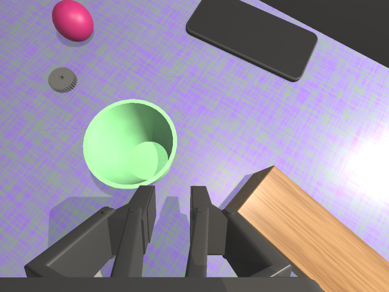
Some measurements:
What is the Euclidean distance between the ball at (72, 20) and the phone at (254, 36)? 21.2 centimeters
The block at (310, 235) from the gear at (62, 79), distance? 29.5 centimeters
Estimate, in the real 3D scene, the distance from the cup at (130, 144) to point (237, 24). 20.4 centimeters
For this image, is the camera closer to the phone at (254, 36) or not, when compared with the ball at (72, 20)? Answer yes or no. No
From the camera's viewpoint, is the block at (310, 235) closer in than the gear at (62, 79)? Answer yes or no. Yes
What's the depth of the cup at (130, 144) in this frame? 22.4 centimeters
